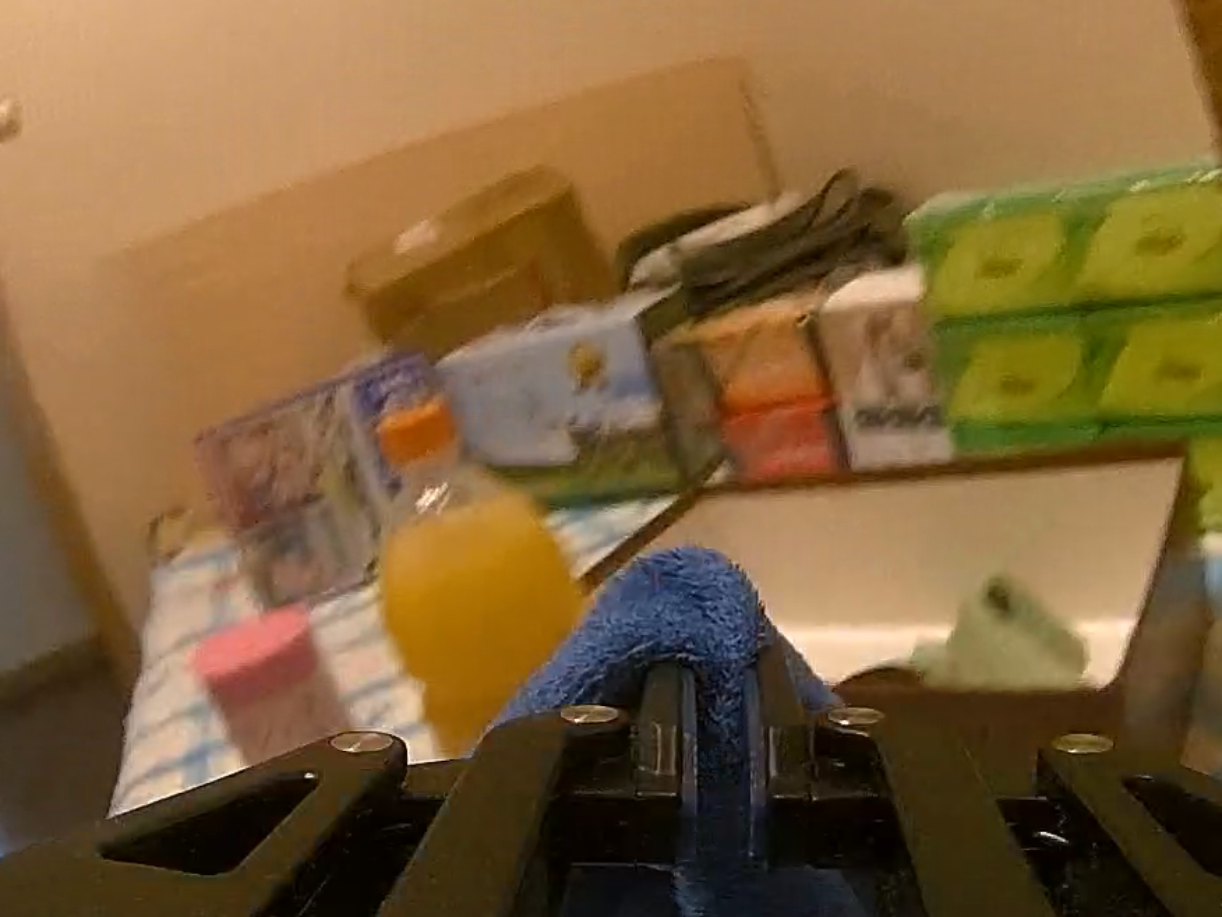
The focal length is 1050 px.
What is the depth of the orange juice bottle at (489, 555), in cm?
44.8
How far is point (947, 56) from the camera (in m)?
1.547
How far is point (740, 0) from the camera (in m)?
2.007
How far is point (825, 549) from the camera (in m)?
0.691
